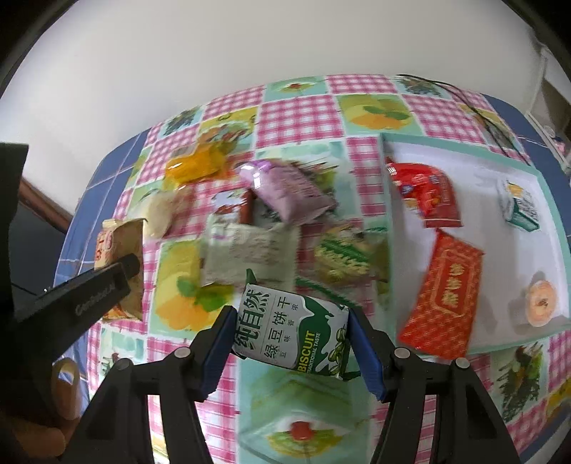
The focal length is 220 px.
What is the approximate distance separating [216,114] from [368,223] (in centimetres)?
34.0

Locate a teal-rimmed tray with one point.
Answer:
(550, 199)

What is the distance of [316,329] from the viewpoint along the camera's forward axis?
10.5 centimetres

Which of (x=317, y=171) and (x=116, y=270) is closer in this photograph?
(x=116, y=270)

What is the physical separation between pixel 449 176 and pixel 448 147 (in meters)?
0.039

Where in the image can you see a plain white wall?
(178, 53)

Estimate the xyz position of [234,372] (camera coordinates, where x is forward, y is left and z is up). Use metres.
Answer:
(0.174, 0.050, -0.110)

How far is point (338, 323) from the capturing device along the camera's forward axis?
106 mm

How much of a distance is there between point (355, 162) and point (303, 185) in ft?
0.290

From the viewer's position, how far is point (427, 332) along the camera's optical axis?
5.15 inches

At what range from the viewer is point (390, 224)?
0.169 metres

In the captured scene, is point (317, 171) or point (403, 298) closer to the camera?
point (403, 298)

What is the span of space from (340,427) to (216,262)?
0.174 m

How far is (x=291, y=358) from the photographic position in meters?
0.100

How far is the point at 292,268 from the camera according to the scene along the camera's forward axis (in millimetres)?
183

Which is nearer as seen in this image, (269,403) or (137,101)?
(269,403)

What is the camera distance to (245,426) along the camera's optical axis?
148 millimetres

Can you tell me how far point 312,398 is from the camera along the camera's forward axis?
15.3 centimetres

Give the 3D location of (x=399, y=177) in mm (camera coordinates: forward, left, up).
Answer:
(177, -101, 68)
